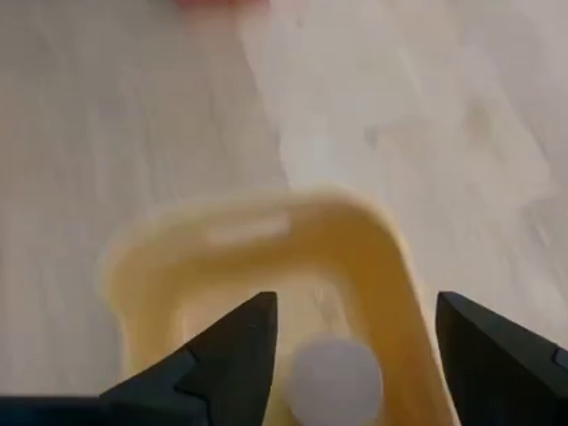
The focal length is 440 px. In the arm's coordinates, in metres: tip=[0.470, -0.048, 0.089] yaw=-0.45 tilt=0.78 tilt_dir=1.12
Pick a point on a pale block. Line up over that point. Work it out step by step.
Pale block: pixel (334, 379)
Spot straight below the gripper: (350, 328)
Offset right in the picture: about -0.005 m
Offset up in the picture: about -0.015 m
Picture right, in the arm's axes = (cos(yaw), sin(yaw)) = (cos(-0.45), sin(-0.45)) = (0.900, -0.435)
Picture up, in the arm's axes = (-sin(yaw), cos(yaw)) = (0.435, 0.900)
Move = offset right * picture right + offset up * picture up = -0.005 * (0.900, -0.435) + (-0.015) * (0.435, 0.900) = (-0.011, -0.011) m
New position = tip + move = (0.470, -0.048) + (-0.011, -0.011) = (0.459, -0.059) m
Distance to move = sqrt((-0.011)^2 + (-0.011)^2) = 0.016 m
Lined up already (within 0.02 m)? 0.016 < 0.02, so yes
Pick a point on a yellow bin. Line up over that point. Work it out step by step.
Yellow bin: pixel (275, 259)
Spot straight below the gripper: (350, 328)
Offset right in the picture: about -0.029 m
Offset up in the picture: about 0.038 m
Picture right, in the arm's axes = (cos(yaw), sin(yaw)) = (cos(-0.45), sin(-0.45)) = (0.900, -0.435)
Picture up, in the arm's axes = (-sin(yaw), cos(yaw)) = (0.435, 0.900)
Move = offset right * picture right + offset up * picture up = -0.029 * (0.900, -0.435) + 0.038 * (0.435, 0.900) = (-0.010, 0.047) m
New position = tip + move = (0.470, -0.048) + (-0.010, 0.047) = (0.460, -0.001) m
Distance to move = sqrt((-0.010)^2 + 0.047^2) = 0.048 m
Lined up already (within 0.02 m)? 0.048 >= 0.02, so no
